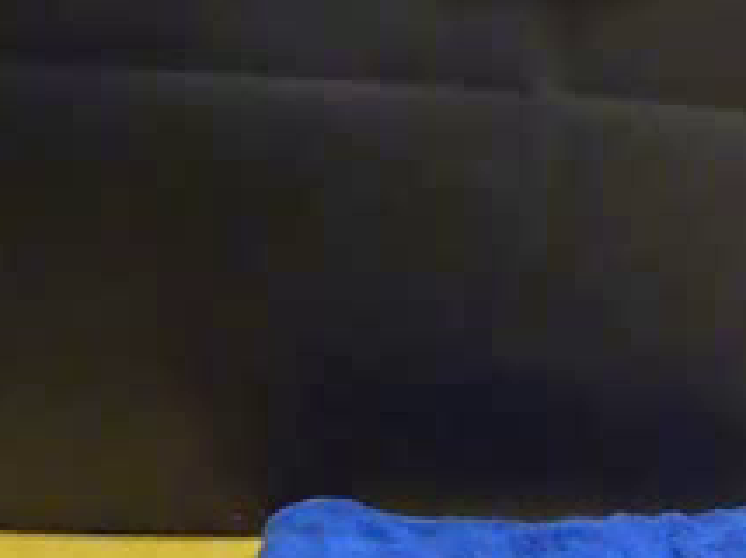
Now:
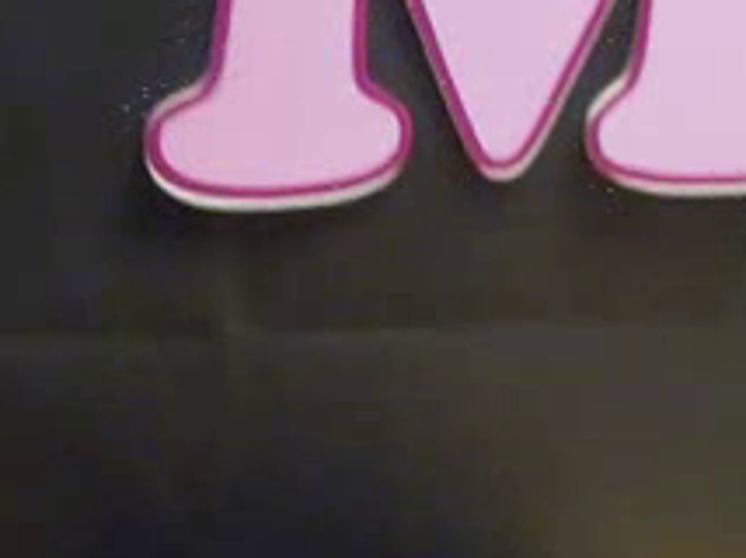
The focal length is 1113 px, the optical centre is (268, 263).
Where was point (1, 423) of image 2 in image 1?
[306, 180]
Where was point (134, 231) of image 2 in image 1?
out of view
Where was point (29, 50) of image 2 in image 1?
out of view
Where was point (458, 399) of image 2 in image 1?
out of view
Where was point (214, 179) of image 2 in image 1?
out of view
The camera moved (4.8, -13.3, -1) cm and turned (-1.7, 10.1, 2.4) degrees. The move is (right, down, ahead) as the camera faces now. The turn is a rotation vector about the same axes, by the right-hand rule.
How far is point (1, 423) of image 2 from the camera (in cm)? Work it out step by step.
In image 1: (306, 180)
Lens distortion: too large to triangulate
Depth by eye: about 47.2 cm
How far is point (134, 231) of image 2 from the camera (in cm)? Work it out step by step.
In image 1: out of view, so can't triangulate
Depth by eye: about 45.0 cm
